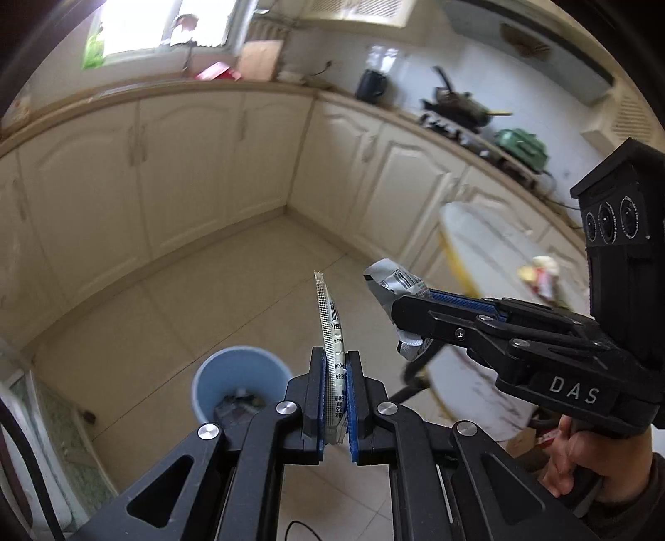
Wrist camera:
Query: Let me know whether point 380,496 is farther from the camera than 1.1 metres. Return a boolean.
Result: False
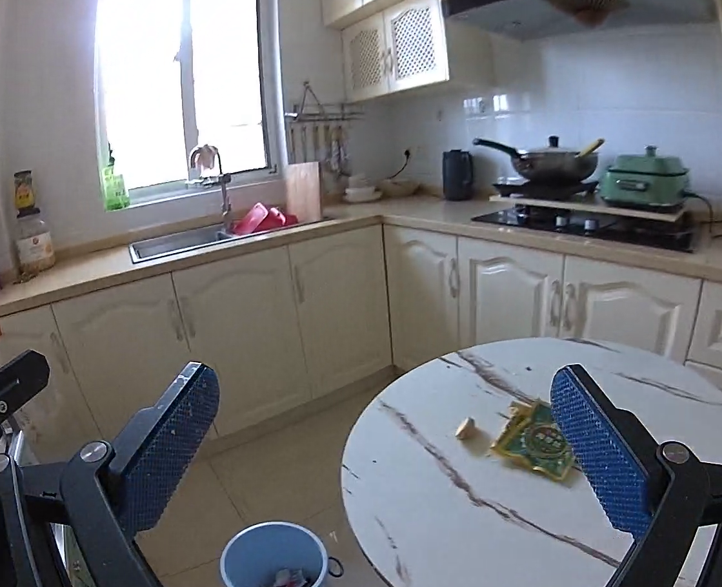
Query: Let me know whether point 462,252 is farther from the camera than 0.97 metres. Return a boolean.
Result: True
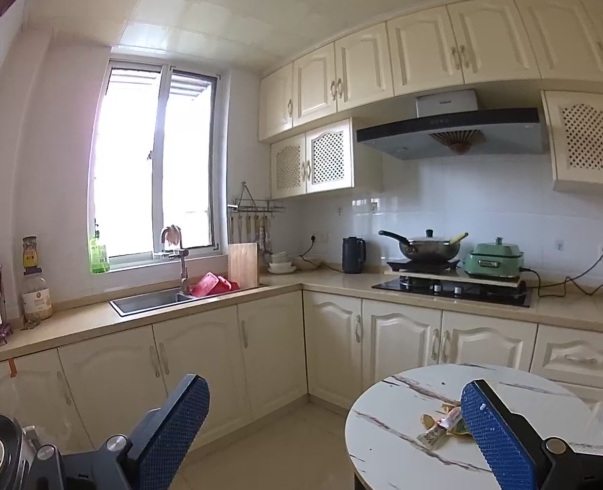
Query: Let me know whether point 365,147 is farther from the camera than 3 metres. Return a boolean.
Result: False
